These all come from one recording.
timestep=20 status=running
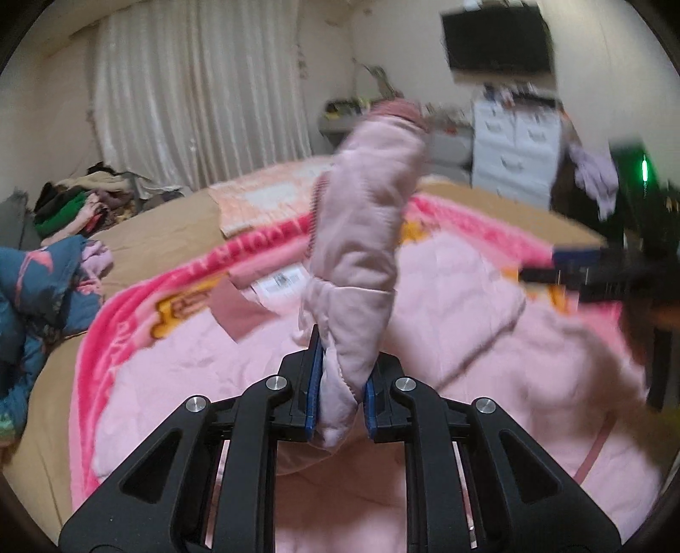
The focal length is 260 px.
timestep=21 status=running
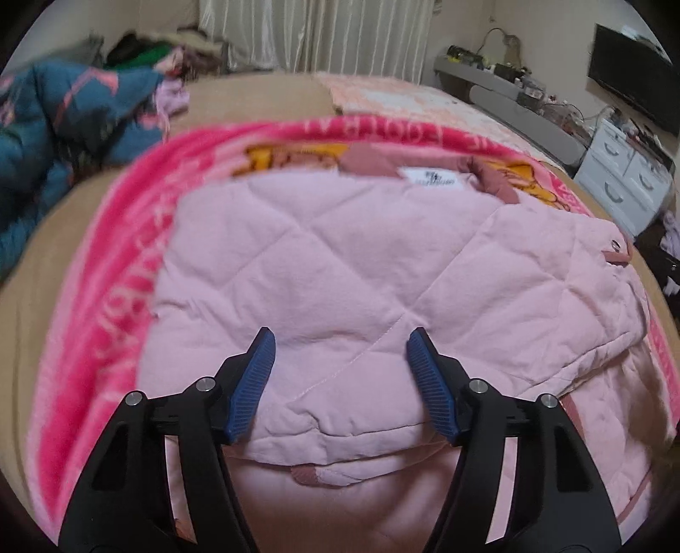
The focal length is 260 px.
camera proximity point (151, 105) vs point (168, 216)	Point (168, 216)
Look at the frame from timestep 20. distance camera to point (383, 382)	0.081 m
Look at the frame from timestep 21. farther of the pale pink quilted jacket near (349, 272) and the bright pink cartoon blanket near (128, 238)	The bright pink cartoon blanket
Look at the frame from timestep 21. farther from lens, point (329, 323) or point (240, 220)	Point (240, 220)
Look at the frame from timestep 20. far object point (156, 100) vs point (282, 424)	Point (156, 100)
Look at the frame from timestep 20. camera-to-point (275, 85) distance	2.079 m
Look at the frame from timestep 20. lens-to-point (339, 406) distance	0.082 m
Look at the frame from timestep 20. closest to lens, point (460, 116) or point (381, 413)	Point (381, 413)
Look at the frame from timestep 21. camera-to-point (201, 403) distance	0.063 m
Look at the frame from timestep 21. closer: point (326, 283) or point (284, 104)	Point (326, 283)
